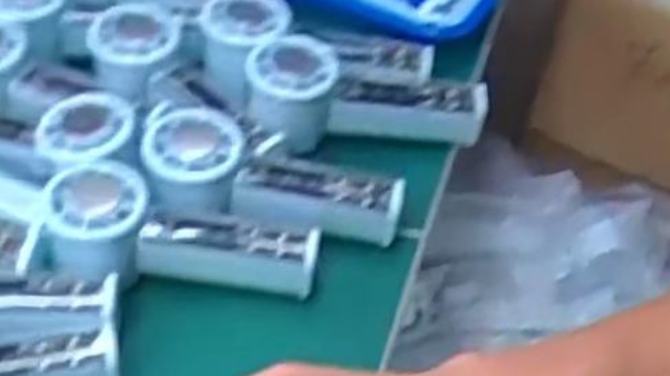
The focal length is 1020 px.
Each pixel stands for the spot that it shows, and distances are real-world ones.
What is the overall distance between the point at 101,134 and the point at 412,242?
198 mm

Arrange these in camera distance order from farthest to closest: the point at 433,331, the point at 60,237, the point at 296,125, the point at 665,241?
the point at 665,241 → the point at 433,331 → the point at 296,125 → the point at 60,237

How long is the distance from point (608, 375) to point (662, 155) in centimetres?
58.6

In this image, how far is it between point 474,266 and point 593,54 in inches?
8.90

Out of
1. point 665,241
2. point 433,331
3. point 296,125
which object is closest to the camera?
point 296,125

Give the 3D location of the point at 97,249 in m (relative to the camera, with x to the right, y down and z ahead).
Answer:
(-0.128, 0.033, 0.553)

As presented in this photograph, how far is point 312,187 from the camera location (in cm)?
60.2

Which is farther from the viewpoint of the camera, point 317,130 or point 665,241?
point 665,241

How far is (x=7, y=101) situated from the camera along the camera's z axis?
64.7cm

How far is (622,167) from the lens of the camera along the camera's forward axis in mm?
970

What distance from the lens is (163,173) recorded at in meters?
0.58

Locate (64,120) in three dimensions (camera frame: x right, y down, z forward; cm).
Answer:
(-15.9, -3.9, 60.6)

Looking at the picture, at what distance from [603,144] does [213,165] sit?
0.49 meters

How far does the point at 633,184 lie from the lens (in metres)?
0.97

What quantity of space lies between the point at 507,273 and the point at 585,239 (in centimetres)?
8.2

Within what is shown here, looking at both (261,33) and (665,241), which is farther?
(665,241)

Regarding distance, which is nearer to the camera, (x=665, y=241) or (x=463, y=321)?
(x=463, y=321)

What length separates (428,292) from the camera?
90.6 cm

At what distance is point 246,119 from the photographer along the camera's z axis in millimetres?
646

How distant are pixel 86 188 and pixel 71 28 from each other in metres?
0.17

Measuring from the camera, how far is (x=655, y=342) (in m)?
0.44

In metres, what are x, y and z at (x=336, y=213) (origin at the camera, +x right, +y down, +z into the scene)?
(0.001, 0.015, 0.597)

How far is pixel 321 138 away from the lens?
0.66 m
